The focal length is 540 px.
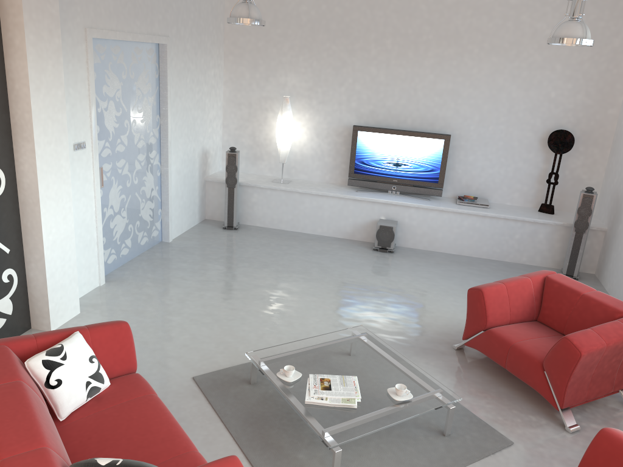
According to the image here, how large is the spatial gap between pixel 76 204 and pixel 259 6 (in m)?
4.18

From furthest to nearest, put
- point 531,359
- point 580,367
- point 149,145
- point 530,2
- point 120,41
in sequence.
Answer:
point 530,2
point 149,145
point 120,41
point 531,359
point 580,367

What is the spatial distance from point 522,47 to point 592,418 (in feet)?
16.1

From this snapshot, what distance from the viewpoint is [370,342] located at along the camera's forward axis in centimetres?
436

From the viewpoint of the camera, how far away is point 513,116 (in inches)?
289

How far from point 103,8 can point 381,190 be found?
4429 millimetres

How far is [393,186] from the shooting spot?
25.4ft

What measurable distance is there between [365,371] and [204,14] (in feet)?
17.8

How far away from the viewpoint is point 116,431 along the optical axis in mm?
3007

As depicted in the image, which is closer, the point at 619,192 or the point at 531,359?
the point at 531,359

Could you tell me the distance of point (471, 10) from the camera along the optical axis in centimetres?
708

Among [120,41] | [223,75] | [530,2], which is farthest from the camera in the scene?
[223,75]

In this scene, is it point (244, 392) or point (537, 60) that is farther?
point (537, 60)

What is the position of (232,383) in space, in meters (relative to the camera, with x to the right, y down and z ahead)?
(-0.61, 1.16, 4.15)

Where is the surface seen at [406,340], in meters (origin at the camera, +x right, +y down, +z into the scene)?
(0.89, 1.00, 5.02)

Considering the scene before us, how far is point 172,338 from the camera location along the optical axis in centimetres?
477

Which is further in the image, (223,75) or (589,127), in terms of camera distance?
(223,75)

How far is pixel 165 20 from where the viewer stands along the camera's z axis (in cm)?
626

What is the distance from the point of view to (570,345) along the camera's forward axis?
3.82 m

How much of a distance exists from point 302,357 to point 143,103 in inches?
147

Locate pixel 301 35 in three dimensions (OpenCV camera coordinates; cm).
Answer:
(-14, -282, 768)

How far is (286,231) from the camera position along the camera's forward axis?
7.90 metres

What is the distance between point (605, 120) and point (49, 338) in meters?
6.97
